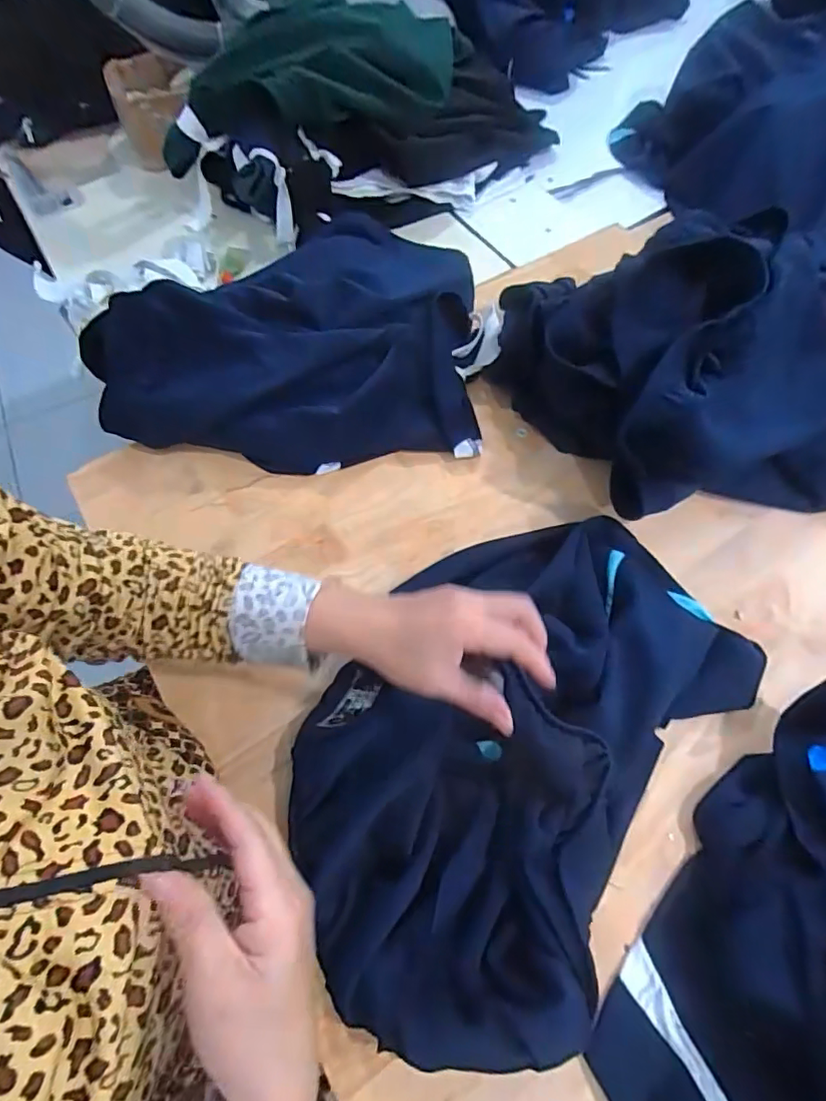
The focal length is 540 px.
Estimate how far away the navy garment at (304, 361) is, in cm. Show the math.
Endpoints: (80, 359), (472, 311)
Actual size ≈ 44.8 cm
Size in pixels = √((472 − 80)² + (359 − 311)²) = 395 px
Depth = focal length × actual size ÷ size in pixels = 540 × 44.8 ÷ 395 = 61.2 cm
